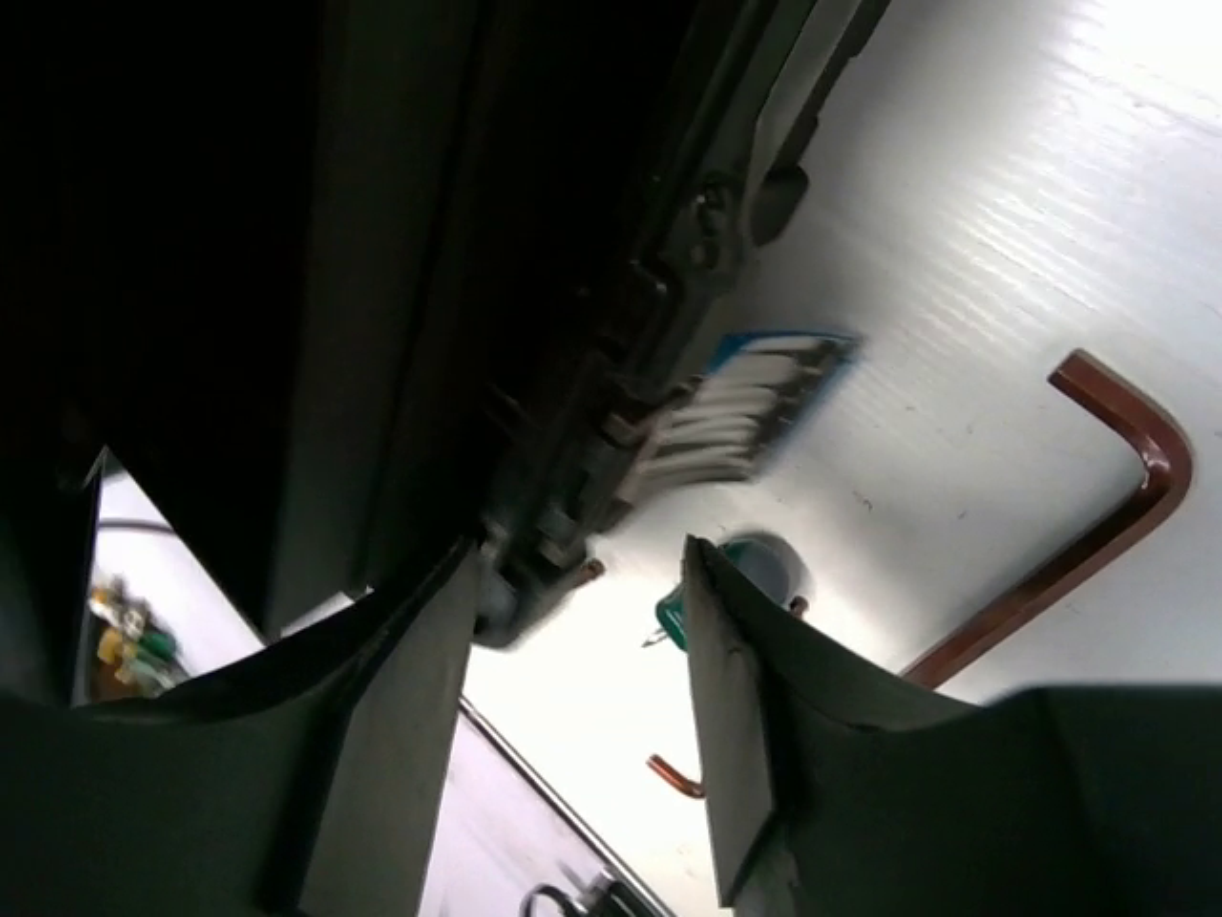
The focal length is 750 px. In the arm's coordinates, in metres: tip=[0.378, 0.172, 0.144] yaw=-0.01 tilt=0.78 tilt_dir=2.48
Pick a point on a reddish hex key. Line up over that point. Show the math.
Reddish hex key: pixel (1119, 532)
Spot straight below the gripper: (833, 390)
Offset right in the picture: about 0.085 m
Offset up in the picture: about -0.021 m
Picture right, in the arm's axes = (cos(yaw), sin(yaw)) = (cos(-0.01), sin(-0.01)) = (1.000, -0.010)
Picture up, in the arm's axes = (-sin(yaw), cos(yaw)) = (0.010, 1.000)
Move = offset right * picture right + offset up * picture up = 0.085 * (1.000, -0.010) + (-0.021) * (0.010, 1.000) = (0.085, -0.022) m
Target = tip + move = (0.378, 0.172) + (0.085, -0.022) = (0.463, 0.150) m
Distance to move = sqrt(0.085^2 + (-0.022)^2) = 0.088 m
Already lined up (within 0.02 m)? 0.088 >= 0.02, so no
